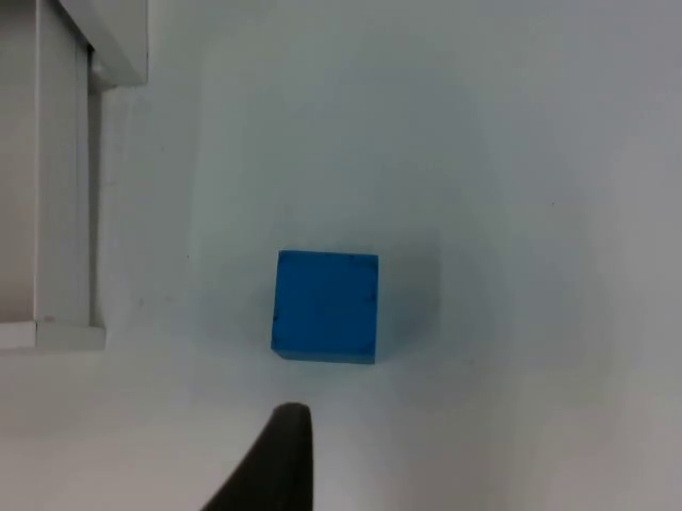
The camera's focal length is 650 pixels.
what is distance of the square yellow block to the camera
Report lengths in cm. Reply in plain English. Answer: I don't see any square yellow block in this image.
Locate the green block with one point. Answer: I don't see any green block in this image.
